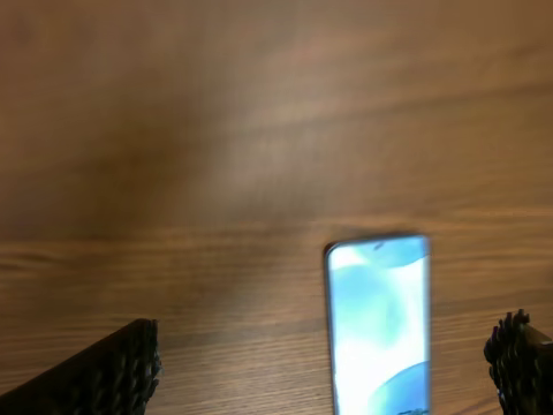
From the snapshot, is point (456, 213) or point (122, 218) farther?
point (456, 213)

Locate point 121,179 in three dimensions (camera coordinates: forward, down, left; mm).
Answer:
(233, -17, 92)

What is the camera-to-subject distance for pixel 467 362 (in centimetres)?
28.9

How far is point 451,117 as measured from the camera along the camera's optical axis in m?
0.256

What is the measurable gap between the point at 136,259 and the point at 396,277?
17.4 cm

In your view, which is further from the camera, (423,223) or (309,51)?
(423,223)

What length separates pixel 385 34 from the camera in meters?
0.241

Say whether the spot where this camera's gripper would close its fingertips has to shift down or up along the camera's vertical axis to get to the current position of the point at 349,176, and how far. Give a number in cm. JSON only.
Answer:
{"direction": "up", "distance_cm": 5.5}

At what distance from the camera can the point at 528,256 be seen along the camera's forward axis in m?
0.282

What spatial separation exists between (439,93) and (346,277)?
0.472ft

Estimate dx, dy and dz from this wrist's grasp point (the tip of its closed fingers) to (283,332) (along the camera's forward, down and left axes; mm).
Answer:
(167, 54, 3)

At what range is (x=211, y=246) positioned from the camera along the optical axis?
246 mm

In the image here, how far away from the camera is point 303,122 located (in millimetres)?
242

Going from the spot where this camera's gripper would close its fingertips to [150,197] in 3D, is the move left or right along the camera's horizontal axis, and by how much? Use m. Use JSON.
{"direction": "left", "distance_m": 0.085}

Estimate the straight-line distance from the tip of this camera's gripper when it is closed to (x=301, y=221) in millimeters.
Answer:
159

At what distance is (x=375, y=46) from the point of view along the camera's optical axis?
0.241m

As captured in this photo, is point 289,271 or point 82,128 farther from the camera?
point 289,271

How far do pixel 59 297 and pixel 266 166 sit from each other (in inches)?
5.86

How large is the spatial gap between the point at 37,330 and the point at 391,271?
228mm

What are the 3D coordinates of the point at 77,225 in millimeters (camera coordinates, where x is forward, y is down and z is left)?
(233, 11, 117)

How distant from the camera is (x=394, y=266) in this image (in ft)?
0.845

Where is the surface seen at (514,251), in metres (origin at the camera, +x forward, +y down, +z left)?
(0.280, 0.035, -0.190)

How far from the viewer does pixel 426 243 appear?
0.268m

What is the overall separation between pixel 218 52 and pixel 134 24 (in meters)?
0.048
